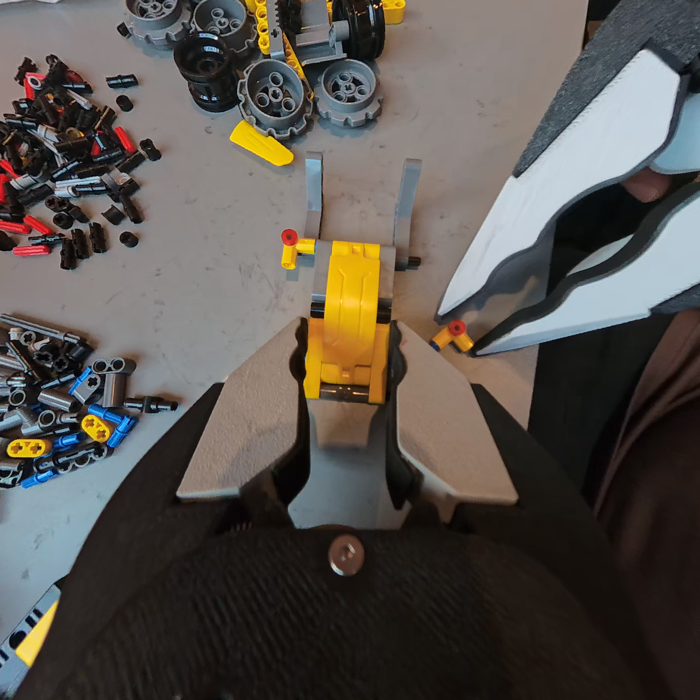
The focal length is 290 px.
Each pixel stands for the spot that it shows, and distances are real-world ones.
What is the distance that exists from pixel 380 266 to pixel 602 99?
91mm

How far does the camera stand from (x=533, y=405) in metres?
0.243

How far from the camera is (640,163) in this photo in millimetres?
92

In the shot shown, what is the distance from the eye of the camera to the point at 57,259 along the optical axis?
158mm

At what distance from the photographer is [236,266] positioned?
0.524 feet

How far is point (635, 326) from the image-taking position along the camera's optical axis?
0.247 m

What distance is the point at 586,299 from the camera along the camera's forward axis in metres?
0.112

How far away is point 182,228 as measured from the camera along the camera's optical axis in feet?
0.534

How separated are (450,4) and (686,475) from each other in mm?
341

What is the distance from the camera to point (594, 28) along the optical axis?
46.5 cm

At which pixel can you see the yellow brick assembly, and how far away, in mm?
(346, 303), 135 mm

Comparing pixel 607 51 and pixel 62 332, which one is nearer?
pixel 607 51

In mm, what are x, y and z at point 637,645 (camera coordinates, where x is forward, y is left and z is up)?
(44, -43, -44)

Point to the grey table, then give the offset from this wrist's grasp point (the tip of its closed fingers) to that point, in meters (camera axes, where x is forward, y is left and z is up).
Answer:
(197, 288), offset (0.005, 0.082, 0.018)

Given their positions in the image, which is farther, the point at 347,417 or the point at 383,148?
the point at 383,148

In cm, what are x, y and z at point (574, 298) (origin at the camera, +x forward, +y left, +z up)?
(11.4, -8.7, 2.0)

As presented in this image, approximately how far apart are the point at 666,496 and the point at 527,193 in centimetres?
22.2

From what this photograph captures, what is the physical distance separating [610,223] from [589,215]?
1.91 inches

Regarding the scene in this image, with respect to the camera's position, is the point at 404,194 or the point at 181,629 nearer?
the point at 181,629
